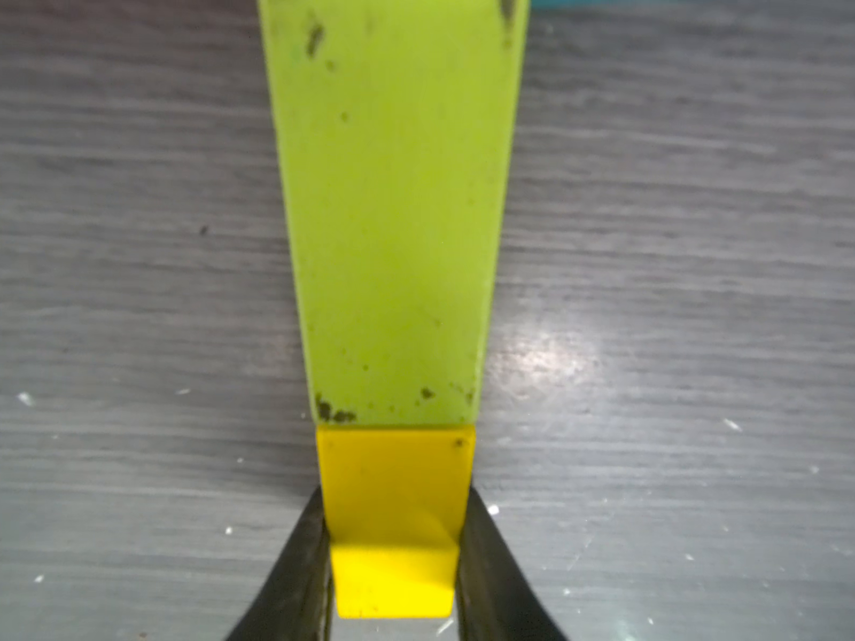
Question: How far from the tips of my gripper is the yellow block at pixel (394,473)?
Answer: 32 mm

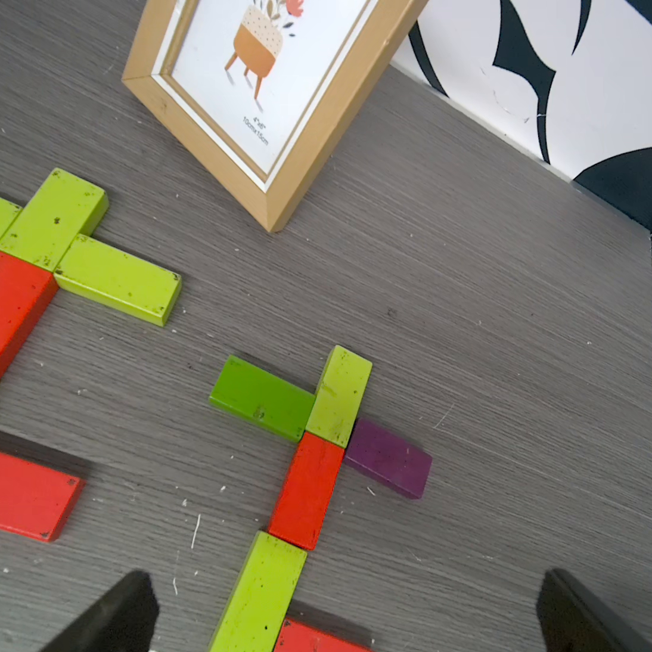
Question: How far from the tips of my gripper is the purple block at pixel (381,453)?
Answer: 167 mm

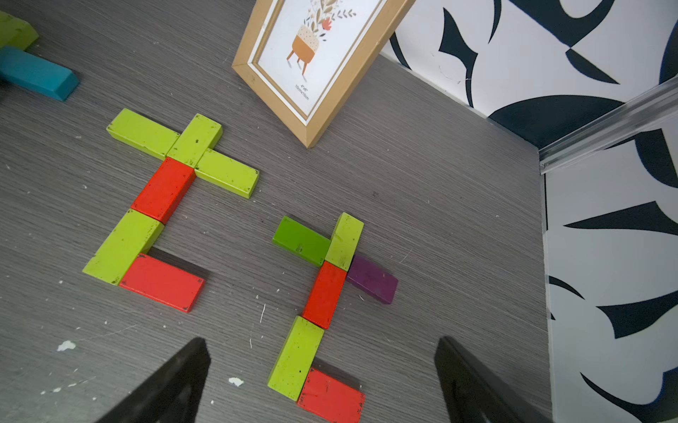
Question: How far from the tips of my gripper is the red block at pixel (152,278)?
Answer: 192 mm

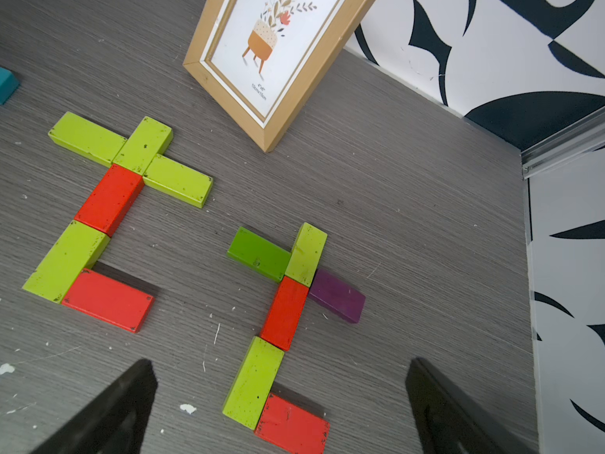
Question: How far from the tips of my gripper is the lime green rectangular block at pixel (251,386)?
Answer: 152 mm

